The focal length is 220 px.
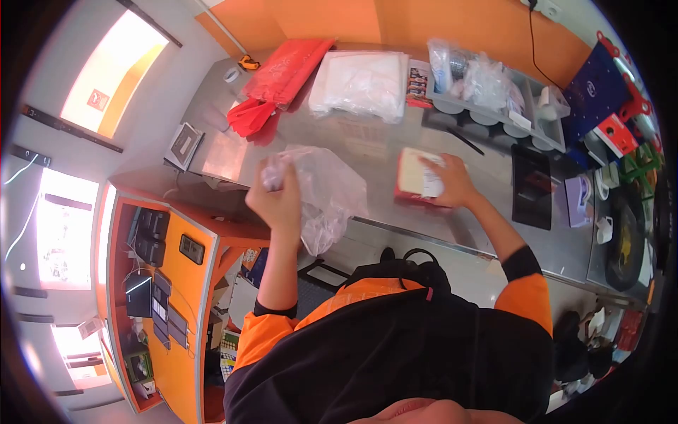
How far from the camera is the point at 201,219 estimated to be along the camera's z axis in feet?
4.377

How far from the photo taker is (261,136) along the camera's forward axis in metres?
0.760

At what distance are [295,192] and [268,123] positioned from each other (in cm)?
58.8

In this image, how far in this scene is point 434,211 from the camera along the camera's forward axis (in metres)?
0.595

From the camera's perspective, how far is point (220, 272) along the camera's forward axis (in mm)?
766

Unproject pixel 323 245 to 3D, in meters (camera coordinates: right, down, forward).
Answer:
(-0.030, 0.048, 0.412)

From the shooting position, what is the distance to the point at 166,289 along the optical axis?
0.733m

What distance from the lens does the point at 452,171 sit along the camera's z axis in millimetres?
443

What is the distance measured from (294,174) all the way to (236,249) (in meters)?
0.741

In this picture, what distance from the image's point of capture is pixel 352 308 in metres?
0.282

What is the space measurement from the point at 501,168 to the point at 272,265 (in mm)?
773

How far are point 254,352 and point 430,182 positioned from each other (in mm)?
474

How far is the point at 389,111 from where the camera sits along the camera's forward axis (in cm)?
55.3

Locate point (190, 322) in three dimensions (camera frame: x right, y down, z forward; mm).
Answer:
(-639, 443, 697)

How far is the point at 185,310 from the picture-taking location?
0.710m

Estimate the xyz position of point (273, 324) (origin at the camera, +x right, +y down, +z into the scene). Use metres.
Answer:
(-0.107, 0.171, 0.315)

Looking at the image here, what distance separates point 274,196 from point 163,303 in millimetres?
1008

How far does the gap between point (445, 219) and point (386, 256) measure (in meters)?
0.751
